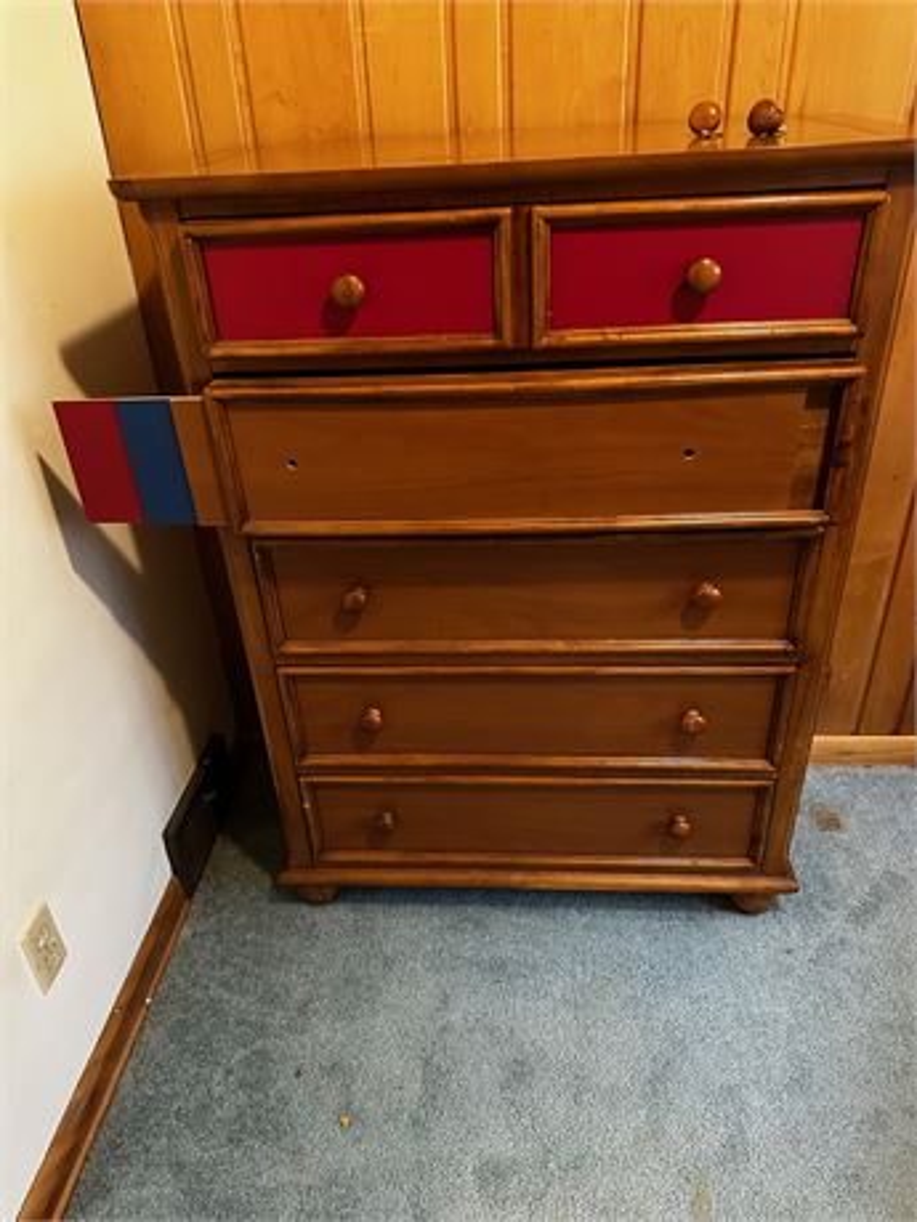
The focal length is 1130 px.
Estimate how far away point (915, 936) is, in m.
1.954
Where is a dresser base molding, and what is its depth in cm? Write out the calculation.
Position in the image: (538, 883)
Endpoints: (277, 877), (798, 888)
Apparent size = √((798 - 277)² + (888 - 877)²) = 521 px
Actual size ≈ 92.6 cm
Distance = focal length × actual size / apparent size = 1130 × 92.6 / 521 = 200.8 cm
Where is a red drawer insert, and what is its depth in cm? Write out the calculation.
Position in the image: (671, 248)
Endpoints: (551, 280), (857, 259)
Apparent size = √((857 - 551)² + (280 - 259)²) = 307 px
Actual size ≈ 39.0 cm
Distance = focal length × actual size / apparent size = 1130 × 39.0 / 307 = 143.6 cm
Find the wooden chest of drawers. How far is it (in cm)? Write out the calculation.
Position in the image: (538, 498)
Endpoints: (514, 880), (562, 163)
Apparent size = √((562 - 514)² + (880 - 163)²) = 719 px
Actual size ≈ 100.5 cm
Distance = focal length × actual size / apparent size = 1130 × 100.5 / 719 = 157.9 cm
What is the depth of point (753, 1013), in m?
1.839
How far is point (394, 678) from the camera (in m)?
1.791
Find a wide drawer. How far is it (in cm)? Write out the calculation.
Position in the image: (522, 450)
Endpoints: (235, 460), (825, 439)
Apparent size = √((825 - 235)² + (460 - 439)²) = 590 px
Actual size ≈ 81.3 cm
Distance = focal length × actual size / apparent size = 1130 × 81.3 / 590 = 155.7 cm
